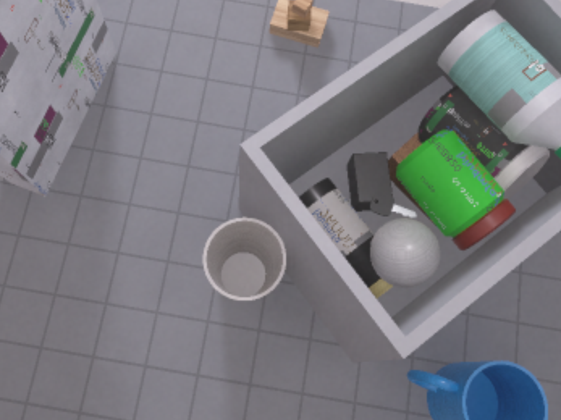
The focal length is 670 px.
- Give me the depth of the bottle at column 514, row 86.
- 56.2cm
- Which one is closer up, the spot at pixel column 296, row 16 or the ball at column 404, row 252?
- The ball at column 404, row 252
- Measured from the camera, is the spot at pixel column 222, row 178 farther than the spot at pixel column 466, row 369? True or false?
- True
